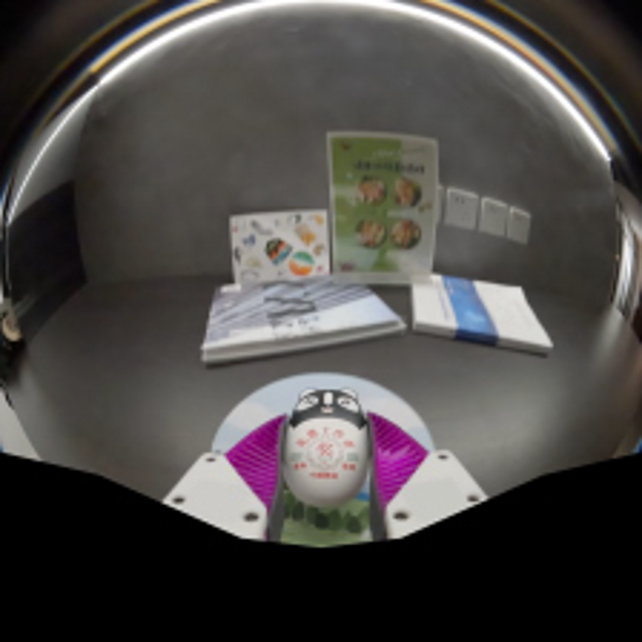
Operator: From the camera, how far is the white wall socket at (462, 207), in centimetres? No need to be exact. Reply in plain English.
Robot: 48 centimetres from the camera.
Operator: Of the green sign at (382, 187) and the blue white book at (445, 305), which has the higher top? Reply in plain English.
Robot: The green sign is taller.
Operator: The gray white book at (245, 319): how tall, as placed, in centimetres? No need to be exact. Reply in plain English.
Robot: It stands 3 centimetres high.
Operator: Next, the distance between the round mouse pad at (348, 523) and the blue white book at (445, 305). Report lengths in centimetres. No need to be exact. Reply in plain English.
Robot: Straight line: 39 centimetres.
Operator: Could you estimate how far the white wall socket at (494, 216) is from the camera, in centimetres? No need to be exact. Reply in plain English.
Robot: Roughly 48 centimetres.
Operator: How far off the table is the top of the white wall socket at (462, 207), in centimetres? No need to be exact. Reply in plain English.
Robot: It reaches 23 centimetres.
